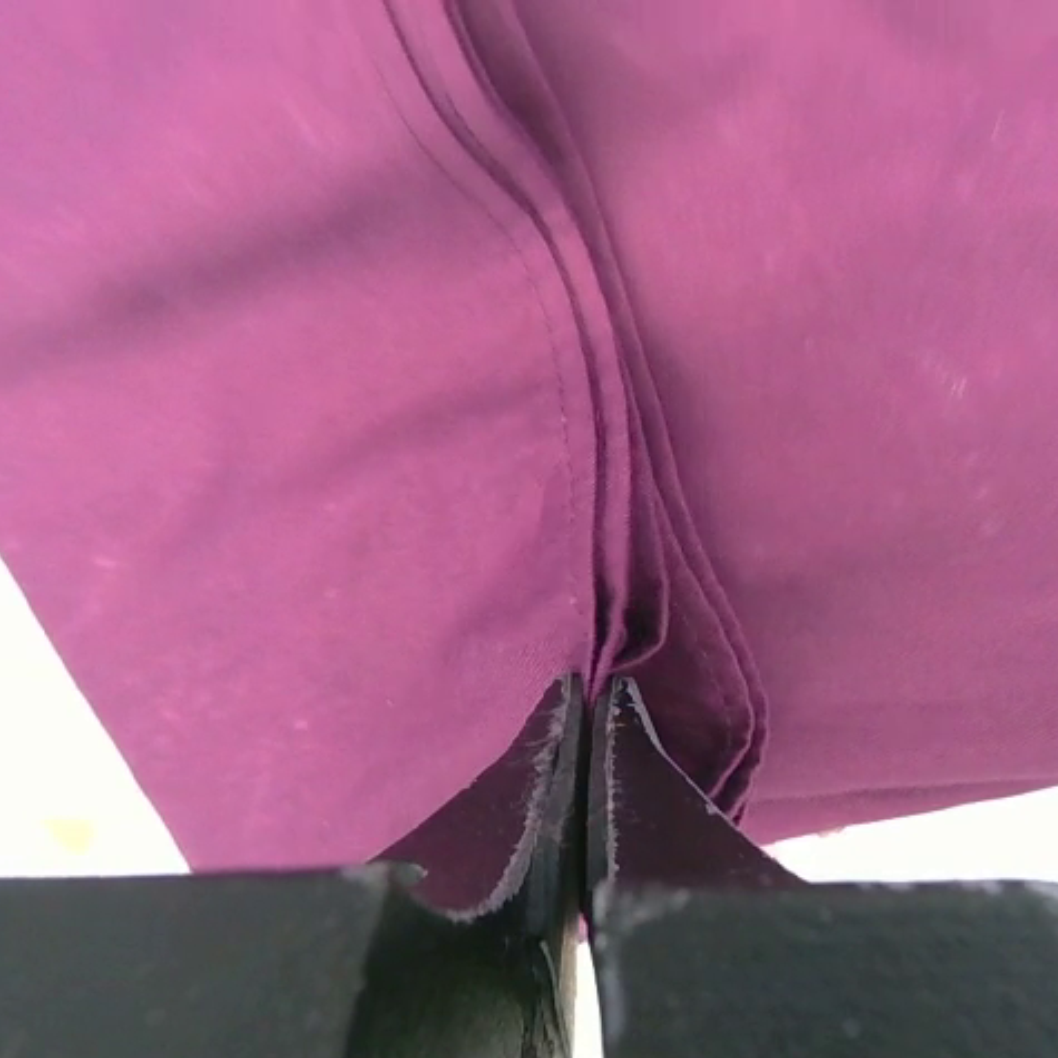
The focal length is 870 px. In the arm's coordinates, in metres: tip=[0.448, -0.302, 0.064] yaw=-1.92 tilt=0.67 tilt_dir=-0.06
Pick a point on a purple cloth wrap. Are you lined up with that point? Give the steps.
Purple cloth wrap: at (945, 357)
Where the gripper would land if it went straight down: (625, 649)
Gap right in the picture ≈ 0.057 m
Gap up in the picture ≈ 0.055 m
Picture right, in the arm's axes = (cos(yaw), sin(yaw)) = (cos(-1.92), sin(-1.92)) = (-0.342, -0.940)
Picture up, in the arm's axes = (-sin(yaw), cos(yaw)) = (0.940, -0.342)
Move = gap right × picture right + gap up × picture up = 0.057 × (-0.342, -0.940) + 0.055 × (0.940, -0.342) = (0.032, -0.072) m
Goal = tip + move = (0.448, -0.302) + (0.032, -0.072) = (0.480, -0.374) m
Distance to move = √(0.032² + (-0.072)²) = 0.079 m
Lined up (within 0.02 m)? 0.079 ≥ 0.02, so no
